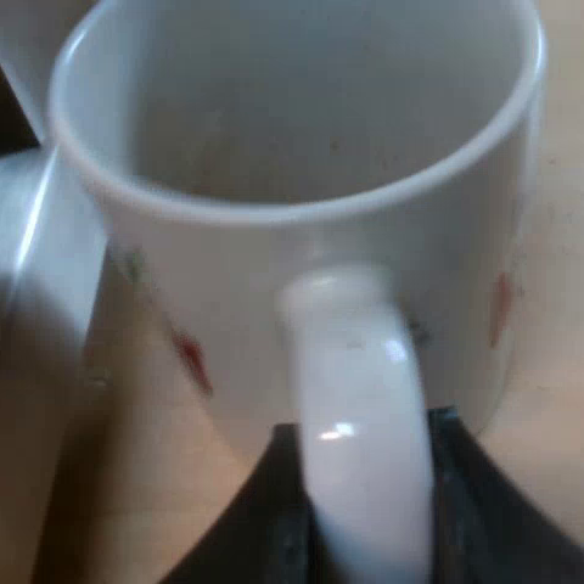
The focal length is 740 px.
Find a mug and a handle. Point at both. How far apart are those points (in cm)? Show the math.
Mug: pixel (304, 169), depth: about 18.0 cm
Handle: pixel (355, 377), depth: about 9.6 cm
Gap across the image: about 4.4 cm
Depth gap = 18.0 - 9.6 = 8.4 cm
Straight-line distance = sqrt(gap across the image^2 + depth gap^2) = sqrt(4.4^2 + 8.4^2) = 9.5 cm
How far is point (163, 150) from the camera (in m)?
0.151
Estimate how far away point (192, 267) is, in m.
0.114
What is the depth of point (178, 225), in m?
0.107
